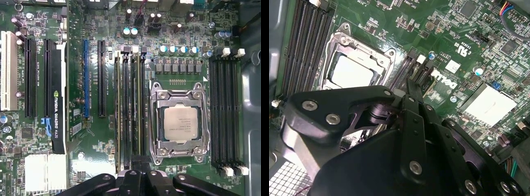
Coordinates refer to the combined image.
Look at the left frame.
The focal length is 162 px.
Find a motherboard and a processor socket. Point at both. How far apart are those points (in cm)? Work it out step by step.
Motherboard: pixel (102, 147), depth: about 19.5 cm
Processor socket: pixel (179, 122), depth: about 19.8 cm
Gap across the image: about 9.9 cm
Depth gap = 19.8 - 19.5 = 0.3 cm
Total distance = sqrt(gap across the image^2 + depth gap^2) = sqrt(9.9^2 + 0.3^2) = 9.9 cm
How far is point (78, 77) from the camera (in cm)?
15.5
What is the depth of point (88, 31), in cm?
19.7
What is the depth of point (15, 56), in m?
0.182
